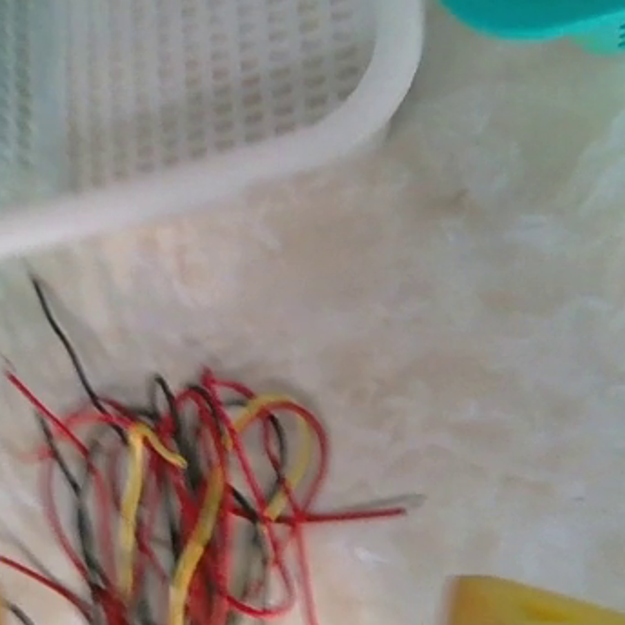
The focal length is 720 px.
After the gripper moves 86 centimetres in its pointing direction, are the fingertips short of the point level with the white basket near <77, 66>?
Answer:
No.
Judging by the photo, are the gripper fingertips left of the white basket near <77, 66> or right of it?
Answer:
Right.
